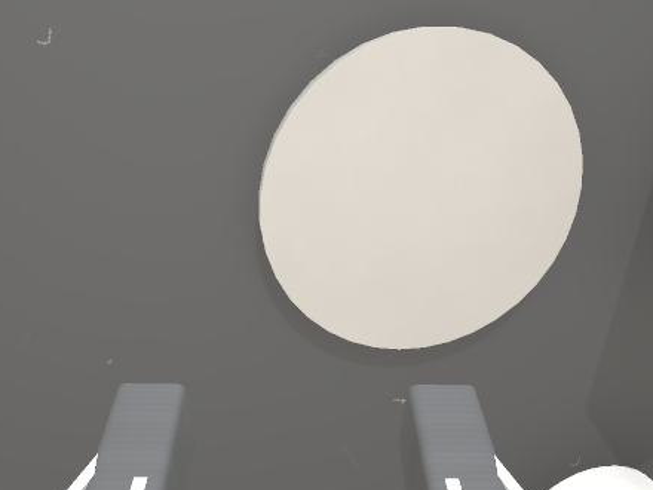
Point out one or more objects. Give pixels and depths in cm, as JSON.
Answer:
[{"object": "coaster", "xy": [420, 187], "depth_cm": 15.3}]

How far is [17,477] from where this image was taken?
0.167 metres

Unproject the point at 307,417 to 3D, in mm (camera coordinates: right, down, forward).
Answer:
(-6, 54, 179)

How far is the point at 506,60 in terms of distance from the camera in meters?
0.145

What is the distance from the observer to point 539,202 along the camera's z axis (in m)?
0.162

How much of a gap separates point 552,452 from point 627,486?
0.087 ft

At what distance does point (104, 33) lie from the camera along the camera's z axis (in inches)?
5.02

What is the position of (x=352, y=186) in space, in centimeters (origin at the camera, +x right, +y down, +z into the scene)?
(0.7, -1.5, 14.9)

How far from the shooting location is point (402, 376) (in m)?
0.181

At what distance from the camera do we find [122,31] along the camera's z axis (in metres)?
0.128

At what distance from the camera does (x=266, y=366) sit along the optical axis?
6.66 inches

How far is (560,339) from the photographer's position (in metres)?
0.187
